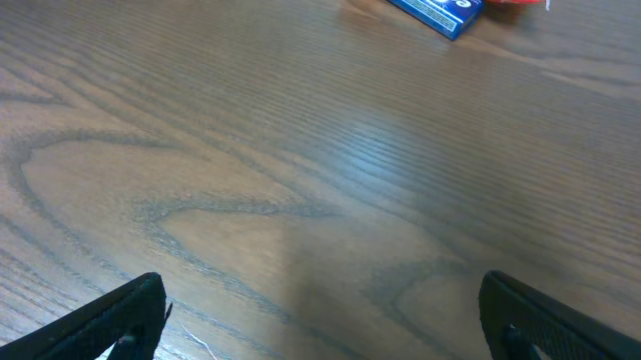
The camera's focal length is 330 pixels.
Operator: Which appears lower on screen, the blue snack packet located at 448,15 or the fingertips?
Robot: the fingertips
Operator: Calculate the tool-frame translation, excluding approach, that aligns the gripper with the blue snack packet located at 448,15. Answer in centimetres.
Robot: 10.2 cm right and 8.3 cm up
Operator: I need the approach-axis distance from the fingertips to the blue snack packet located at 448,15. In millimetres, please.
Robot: 216 mm
